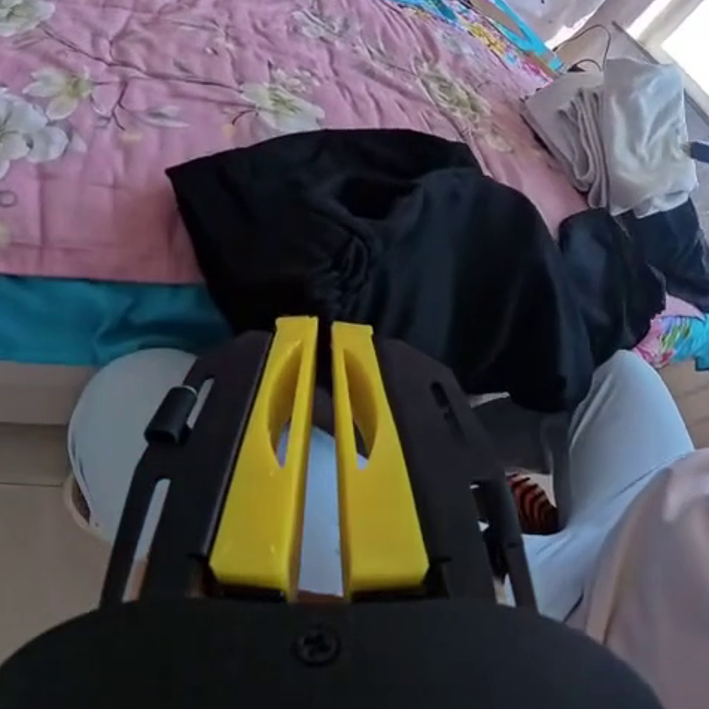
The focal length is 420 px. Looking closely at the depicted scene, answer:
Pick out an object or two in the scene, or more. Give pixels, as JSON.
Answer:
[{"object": "black pants", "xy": [417, 259]}]

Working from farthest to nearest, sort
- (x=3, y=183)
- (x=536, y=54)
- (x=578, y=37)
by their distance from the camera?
(x=578, y=37), (x=536, y=54), (x=3, y=183)

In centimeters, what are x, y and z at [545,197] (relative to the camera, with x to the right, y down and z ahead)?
(36.9, -29.1, 71.9)

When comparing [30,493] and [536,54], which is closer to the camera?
[30,493]

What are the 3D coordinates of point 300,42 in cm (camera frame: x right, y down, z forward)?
(-8.3, -50.5, 56.0)

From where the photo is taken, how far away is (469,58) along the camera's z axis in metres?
0.885

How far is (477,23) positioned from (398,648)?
68.33 inches

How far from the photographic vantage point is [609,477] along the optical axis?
0.458 meters

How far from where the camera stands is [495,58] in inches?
41.15

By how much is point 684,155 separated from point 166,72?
107.2 centimetres

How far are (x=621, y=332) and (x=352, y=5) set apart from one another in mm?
884

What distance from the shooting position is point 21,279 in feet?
0.919

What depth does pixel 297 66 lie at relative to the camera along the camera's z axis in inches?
20.46

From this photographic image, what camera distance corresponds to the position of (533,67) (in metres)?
1.274

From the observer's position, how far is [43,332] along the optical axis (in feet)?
1.015

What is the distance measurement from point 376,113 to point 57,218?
1.539 ft

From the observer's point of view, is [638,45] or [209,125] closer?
[209,125]

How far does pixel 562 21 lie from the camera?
1.835 m
